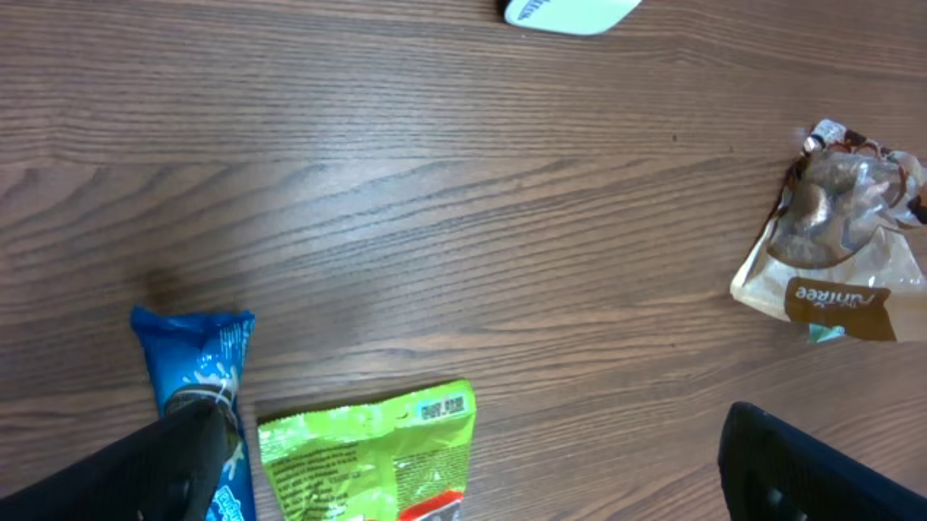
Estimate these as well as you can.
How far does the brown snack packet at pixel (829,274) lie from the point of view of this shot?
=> ~39.1 cm
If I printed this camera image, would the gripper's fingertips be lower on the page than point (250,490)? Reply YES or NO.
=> NO
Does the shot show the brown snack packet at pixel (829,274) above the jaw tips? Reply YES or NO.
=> YES
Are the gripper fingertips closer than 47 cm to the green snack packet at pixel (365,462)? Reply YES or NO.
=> YES
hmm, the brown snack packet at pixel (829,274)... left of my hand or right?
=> right
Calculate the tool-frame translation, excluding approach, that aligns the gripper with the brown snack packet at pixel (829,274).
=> 30.6 cm right, 10.9 cm down
